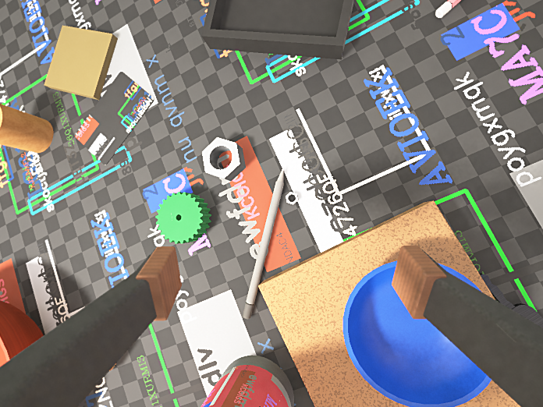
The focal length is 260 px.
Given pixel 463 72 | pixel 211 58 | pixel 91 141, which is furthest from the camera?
pixel 91 141

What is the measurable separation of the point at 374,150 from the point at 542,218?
0.126 meters

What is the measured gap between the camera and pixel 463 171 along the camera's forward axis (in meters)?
0.197

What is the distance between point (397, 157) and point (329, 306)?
0.423 ft

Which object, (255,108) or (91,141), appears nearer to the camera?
(255,108)

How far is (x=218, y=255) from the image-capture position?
233 mm

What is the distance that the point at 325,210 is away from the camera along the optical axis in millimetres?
216

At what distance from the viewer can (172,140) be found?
0.821 ft

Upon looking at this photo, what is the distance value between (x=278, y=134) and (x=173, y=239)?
0.131 m

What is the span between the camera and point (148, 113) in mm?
258

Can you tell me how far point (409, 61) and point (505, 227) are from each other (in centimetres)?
14.7

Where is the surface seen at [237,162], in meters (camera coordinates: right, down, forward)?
(-0.029, -0.035, 0.217)

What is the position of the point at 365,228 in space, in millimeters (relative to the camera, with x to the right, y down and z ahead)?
(76, 21, 209)

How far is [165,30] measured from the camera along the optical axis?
0.260 m

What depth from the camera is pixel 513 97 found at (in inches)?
7.61

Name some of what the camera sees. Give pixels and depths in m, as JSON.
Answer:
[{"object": "card", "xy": [114, 118], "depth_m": 0.265}, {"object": "bowl", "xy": [406, 348], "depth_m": 0.176}, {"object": "tray", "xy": [279, 19], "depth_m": 0.232}, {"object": "nut", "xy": [288, 196], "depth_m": 0.218}, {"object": "pen", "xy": [264, 246], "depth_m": 0.218}, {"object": "gear", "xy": [183, 217], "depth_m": 0.224}]

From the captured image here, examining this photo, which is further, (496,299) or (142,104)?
(142,104)

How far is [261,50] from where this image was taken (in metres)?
0.233
